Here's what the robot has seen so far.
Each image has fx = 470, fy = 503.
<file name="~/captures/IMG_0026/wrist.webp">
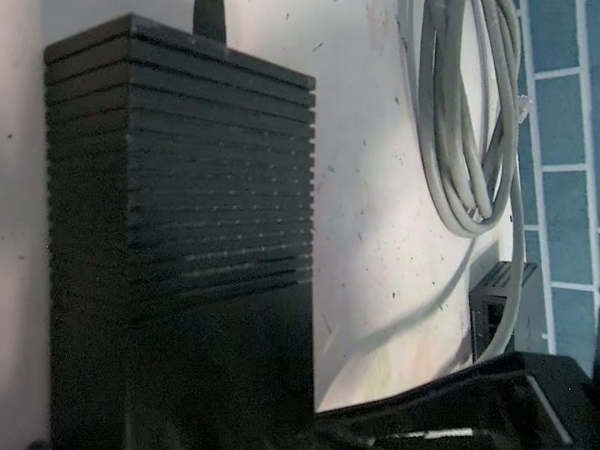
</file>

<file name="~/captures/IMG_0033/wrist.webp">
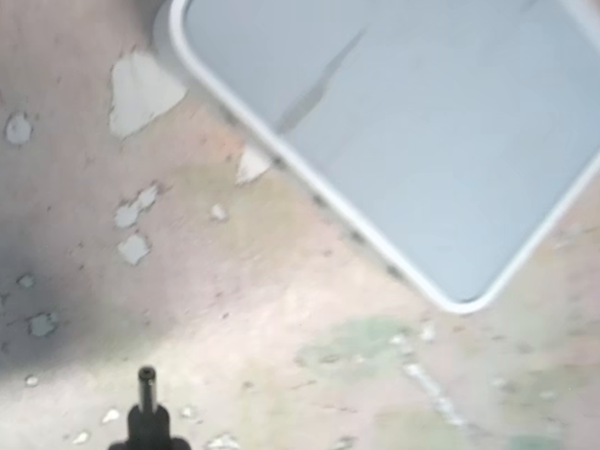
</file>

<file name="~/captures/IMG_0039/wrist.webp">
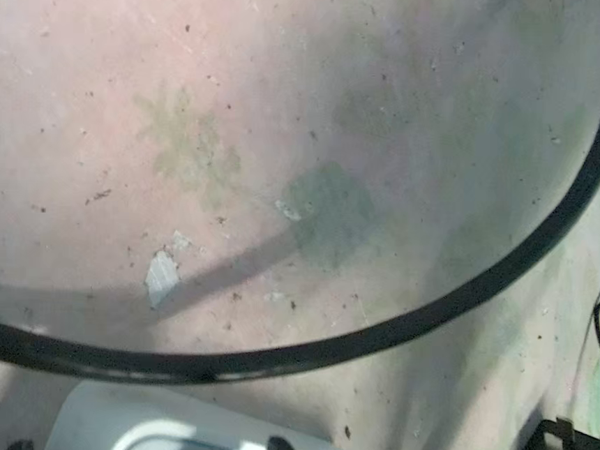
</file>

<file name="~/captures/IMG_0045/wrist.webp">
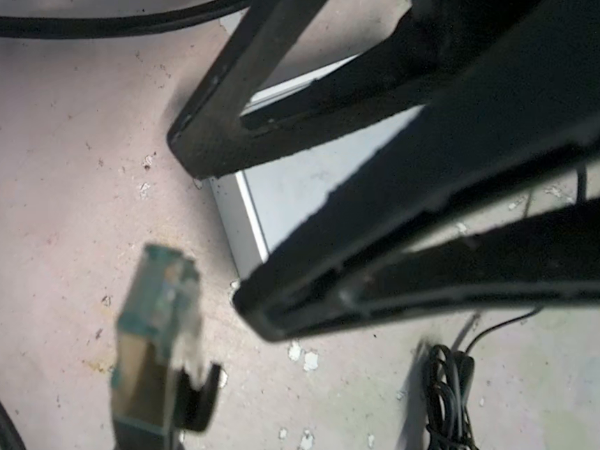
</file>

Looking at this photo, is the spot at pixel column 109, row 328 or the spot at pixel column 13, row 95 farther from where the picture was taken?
spot at pixel column 109, row 328
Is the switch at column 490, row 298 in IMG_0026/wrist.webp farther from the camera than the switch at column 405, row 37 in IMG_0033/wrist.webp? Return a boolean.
true
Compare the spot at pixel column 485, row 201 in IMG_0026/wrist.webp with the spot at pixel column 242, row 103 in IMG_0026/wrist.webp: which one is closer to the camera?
spot at pixel column 242, row 103 in IMG_0026/wrist.webp
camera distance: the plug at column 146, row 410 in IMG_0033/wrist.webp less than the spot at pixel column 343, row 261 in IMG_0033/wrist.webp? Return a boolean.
true
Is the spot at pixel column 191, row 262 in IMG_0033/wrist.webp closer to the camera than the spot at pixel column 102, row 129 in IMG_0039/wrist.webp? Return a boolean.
false
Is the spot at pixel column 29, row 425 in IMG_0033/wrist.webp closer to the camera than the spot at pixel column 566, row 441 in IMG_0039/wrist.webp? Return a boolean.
true
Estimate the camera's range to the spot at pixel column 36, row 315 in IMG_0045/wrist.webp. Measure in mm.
142
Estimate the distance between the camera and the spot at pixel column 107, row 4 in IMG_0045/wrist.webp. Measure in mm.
149
